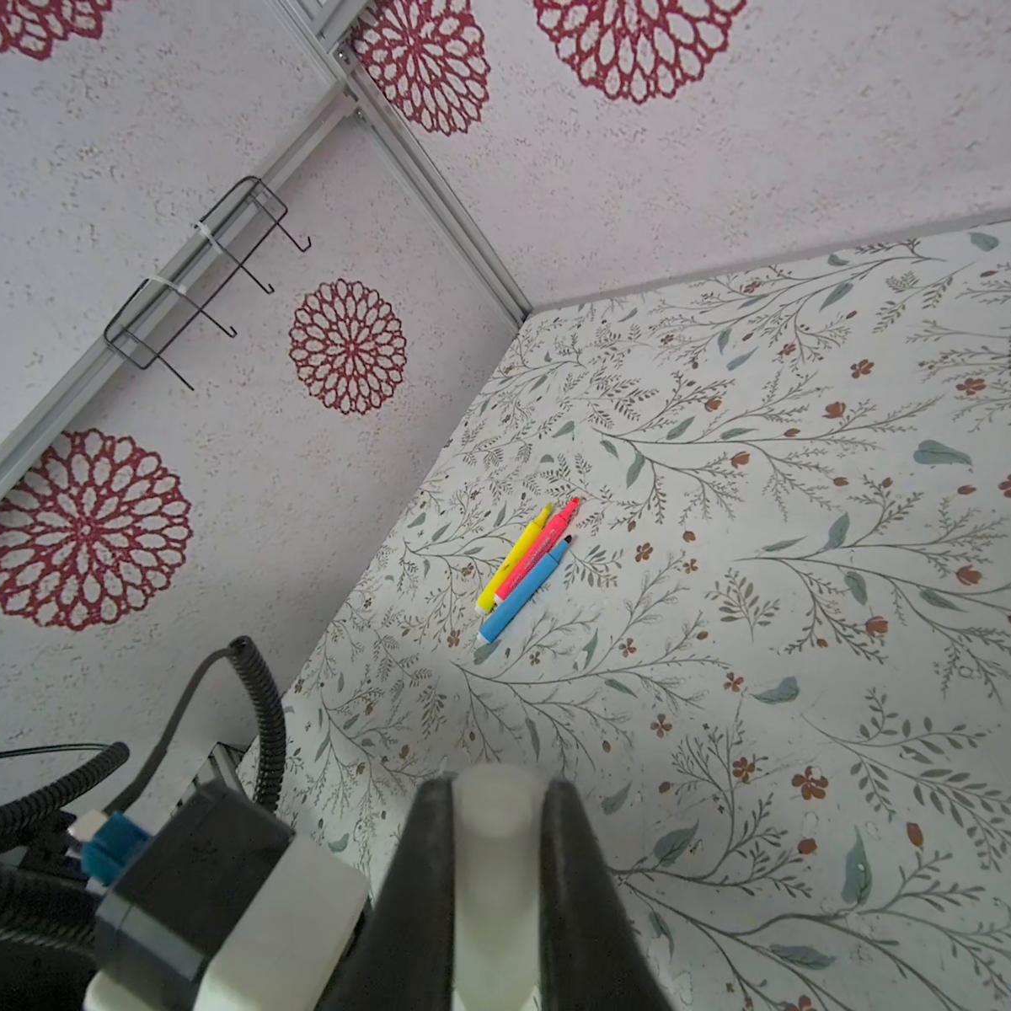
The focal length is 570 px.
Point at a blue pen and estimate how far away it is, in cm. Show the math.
Pixel: (541, 574)
Opposite edges: (480, 640), (570, 537)
Size in the image = √((570 − 480)² + (640 − 537)²) = 137 px
True size ≈ 12.1 cm
Depth = focal length × true size / size in the image = 570 × 12.1 / 137 = 50.3 cm
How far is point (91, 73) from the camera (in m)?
0.583
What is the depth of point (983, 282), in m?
0.414
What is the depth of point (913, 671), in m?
0.307
